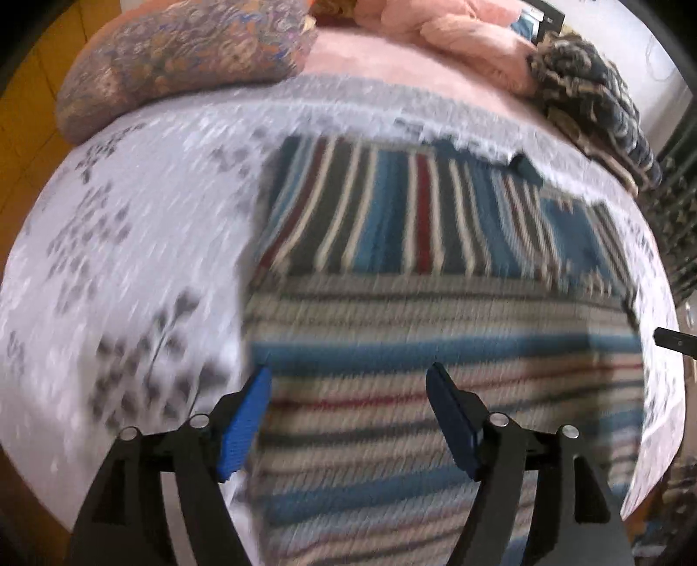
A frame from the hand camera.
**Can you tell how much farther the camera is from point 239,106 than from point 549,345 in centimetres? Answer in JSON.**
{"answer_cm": 10.7}

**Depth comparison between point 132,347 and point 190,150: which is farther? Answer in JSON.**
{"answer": "point 190,150"}

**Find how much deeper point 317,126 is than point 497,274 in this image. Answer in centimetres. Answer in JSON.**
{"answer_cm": 7.6}

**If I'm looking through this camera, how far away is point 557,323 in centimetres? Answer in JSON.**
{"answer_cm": 20.8}

